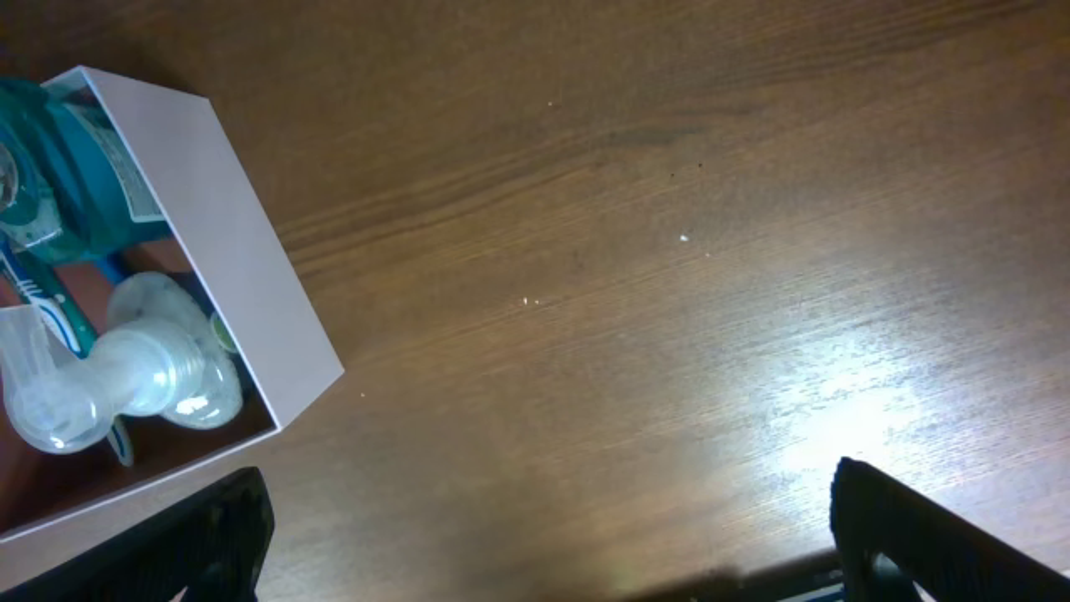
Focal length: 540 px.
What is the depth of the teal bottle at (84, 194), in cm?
24.3
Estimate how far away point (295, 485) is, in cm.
38.2
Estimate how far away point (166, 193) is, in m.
0.259
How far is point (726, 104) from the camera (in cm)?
32.8
